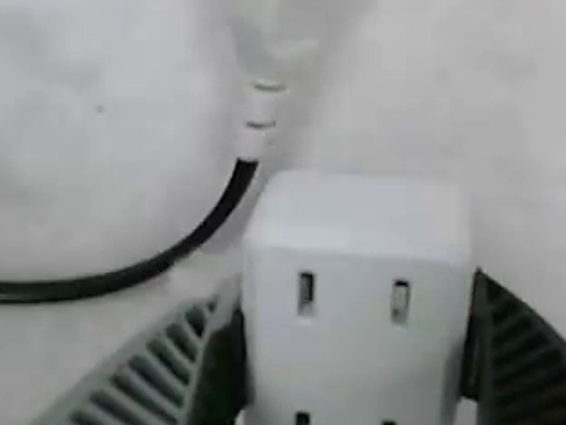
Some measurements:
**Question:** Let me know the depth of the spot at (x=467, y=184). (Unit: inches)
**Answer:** 6.3

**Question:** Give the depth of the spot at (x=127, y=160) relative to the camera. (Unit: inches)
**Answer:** 6.4

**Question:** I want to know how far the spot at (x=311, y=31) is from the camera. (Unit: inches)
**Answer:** 5.7

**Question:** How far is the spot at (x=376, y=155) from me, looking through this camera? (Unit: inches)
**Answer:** 6.2

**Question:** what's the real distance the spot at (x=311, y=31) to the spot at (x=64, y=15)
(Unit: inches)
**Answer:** 1.8

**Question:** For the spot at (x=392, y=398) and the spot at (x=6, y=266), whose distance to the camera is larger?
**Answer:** spot at (x=6, y=266)

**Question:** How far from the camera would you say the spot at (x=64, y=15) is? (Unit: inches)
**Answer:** 5.9

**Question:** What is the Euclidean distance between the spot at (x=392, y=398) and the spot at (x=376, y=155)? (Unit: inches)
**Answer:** 2.2

